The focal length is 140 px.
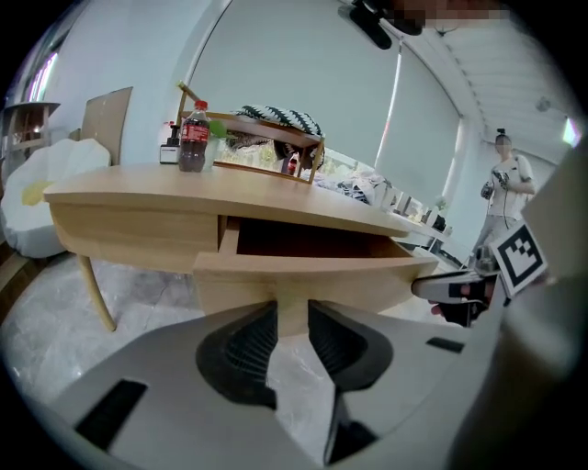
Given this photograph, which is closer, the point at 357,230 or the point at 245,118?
the point at 357,230

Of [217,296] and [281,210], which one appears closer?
[217,296]

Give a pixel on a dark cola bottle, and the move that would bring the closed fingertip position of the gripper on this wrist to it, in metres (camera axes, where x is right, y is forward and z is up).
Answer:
(193,138), offset (-0.213, 0.105, 0.254)

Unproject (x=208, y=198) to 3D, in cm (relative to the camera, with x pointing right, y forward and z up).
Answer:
(-8.3, 12.1, 3.5)

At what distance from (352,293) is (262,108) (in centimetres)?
66.8

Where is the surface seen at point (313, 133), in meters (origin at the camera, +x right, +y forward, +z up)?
(0.092, 0.539, 0.457)

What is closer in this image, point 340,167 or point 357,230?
point 357,230

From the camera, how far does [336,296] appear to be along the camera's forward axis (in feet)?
0.376

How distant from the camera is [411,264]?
0.132 m

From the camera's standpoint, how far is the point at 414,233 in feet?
4.979

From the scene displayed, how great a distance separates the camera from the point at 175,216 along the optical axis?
139mm

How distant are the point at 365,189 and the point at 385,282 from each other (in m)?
1.155

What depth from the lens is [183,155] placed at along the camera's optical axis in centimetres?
22.6

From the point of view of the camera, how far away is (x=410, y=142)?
3.603 feet

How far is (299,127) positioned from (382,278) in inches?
24.75

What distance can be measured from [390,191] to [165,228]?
152.0 cm

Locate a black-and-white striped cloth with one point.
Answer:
(285, 118)

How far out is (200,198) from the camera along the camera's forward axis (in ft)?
0.387

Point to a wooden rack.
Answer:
[275,138]

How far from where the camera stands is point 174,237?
0.498 ft
